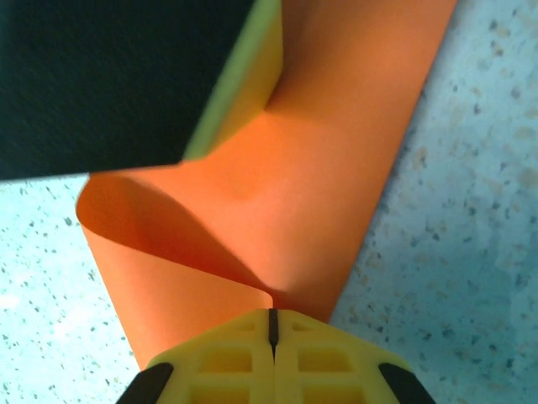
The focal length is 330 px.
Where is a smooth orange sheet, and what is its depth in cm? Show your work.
Position in the image: (270, 215)
Opposite edges: (123, 326), (441, 36)
Span in pixels = √((441 − 123)² + (326 − 36)²) = 430 px
Actual span ≈ 13.2 cm
Distance = focal length × actual span ÷ span in pixels = 330 × 13.2 ÷ 430 = 10.1 cm
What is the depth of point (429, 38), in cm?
7.9
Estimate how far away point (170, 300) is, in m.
0.109
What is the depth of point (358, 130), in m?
0.086
